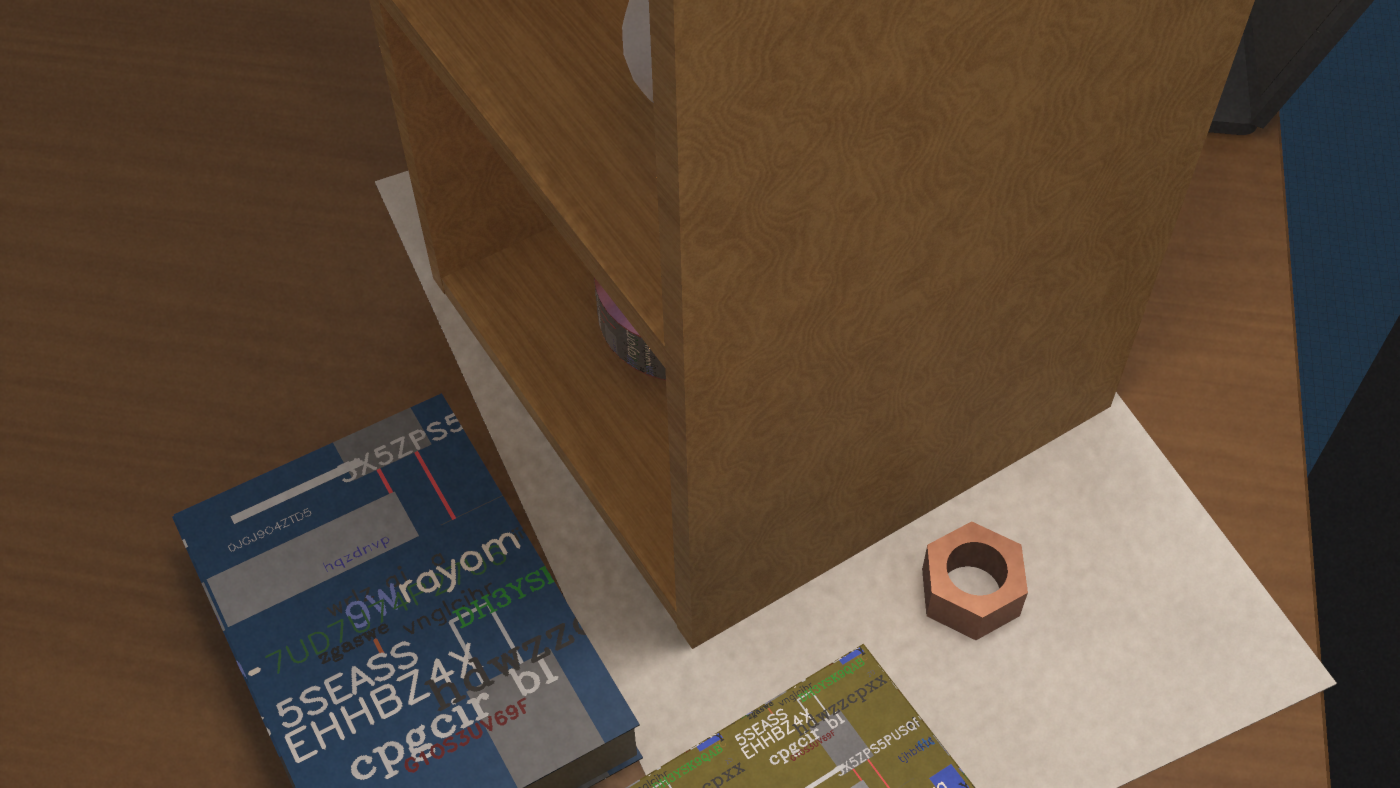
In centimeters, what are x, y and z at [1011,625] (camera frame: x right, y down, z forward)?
(12.8, 9.5, 64.0)

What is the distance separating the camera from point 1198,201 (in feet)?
2.55

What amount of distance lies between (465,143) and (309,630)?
220 millimetres

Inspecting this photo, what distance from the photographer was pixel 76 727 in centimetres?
61.8

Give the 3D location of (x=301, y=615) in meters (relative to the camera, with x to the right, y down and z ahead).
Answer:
(-0.156, 0.086, 0.609)

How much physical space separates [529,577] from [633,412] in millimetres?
103

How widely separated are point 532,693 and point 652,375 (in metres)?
0.17

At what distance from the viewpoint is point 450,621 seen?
1.992 ft

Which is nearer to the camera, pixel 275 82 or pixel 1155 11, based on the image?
pixel 1155 11

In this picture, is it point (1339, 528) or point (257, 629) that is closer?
point (257, 629)

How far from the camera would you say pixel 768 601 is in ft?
2.11

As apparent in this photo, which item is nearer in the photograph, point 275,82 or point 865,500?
point 865,500

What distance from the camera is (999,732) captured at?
2.009 feet

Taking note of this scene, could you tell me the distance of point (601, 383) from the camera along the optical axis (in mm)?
699

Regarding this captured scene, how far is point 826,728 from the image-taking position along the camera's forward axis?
19.84 inches

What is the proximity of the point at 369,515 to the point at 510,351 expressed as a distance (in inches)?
4.41

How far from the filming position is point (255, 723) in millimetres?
619

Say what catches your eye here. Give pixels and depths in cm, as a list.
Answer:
- nut (985, 557): 64.7 cm
